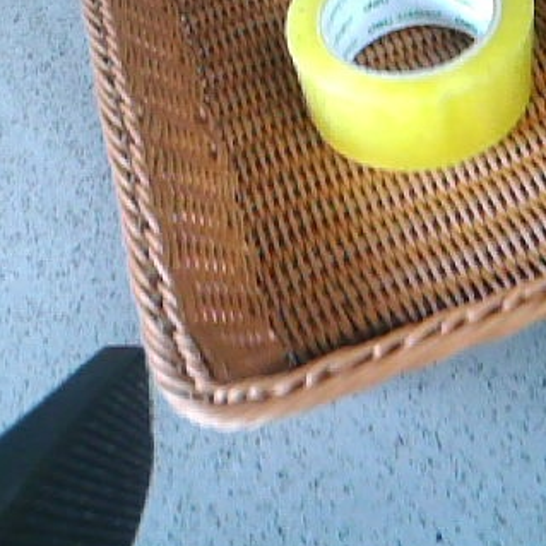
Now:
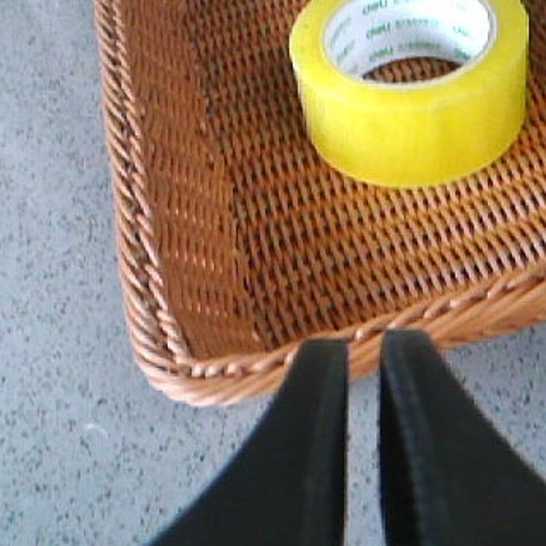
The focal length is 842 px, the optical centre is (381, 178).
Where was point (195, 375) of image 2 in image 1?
[217, 401]
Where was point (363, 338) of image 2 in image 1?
[381, 355]
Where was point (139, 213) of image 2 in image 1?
[146, 228]
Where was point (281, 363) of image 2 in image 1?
[302, 384]
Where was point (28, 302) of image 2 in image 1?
[42, 302]
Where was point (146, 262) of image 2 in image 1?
[158, 281]
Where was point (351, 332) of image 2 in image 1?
[369, 349]
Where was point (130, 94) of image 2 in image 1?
[126, 96]
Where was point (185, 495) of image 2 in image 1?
[215, 491]
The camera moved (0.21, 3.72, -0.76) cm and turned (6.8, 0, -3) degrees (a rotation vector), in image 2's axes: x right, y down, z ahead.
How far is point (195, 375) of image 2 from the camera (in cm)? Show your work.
Match in image 1: (217, 401)
Lens distortion: small
Without the rotation = (217, 401) rotated by (-6.8, 0, 3) degrees = (196, 502)
Disparity in y = 502 − 375 = 127 px
Pixels from centre = 502 − 178 = 324 px
Depth = (focal length × move down − pixels from centre × move ahead) / disparity = (842 × 3.72 − 324 × (-0.76)) / 127 = (3132.24 − (-246.24)) / 127 = 3378.48 / 127 = 26.6 cm
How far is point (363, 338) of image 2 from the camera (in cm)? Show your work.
Match in image 1: (381, 355)
Lens distortion: small
Without the rotation = (381, 355) rotated by (-6.8, 0, 3) degrees = (369, 462)
Disparity in y = 462 − 338 = 124 px
Pixels from centre = 462 − 178 = 284 px
Depth = (focal length × move down − pixels from centre × move ahead) / disparity = (842 × 3.72 − 284 × (-0.76)) / 124 = (3132.24 − (-215.84)) / 124 = 3348.08 / 124 = 27.0 cm
